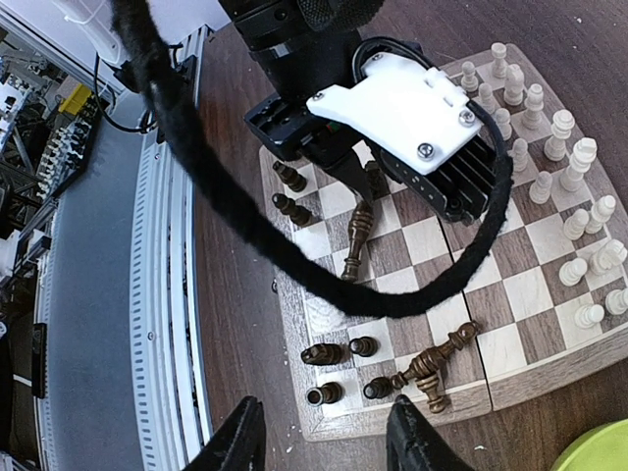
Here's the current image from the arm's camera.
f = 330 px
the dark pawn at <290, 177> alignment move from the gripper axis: 2.7 cm to the left, 1.7 cm up.
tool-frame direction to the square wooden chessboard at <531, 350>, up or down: Down.
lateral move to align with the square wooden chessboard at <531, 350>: 13.8 cm to the right.
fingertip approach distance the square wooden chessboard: 7.1 cm.
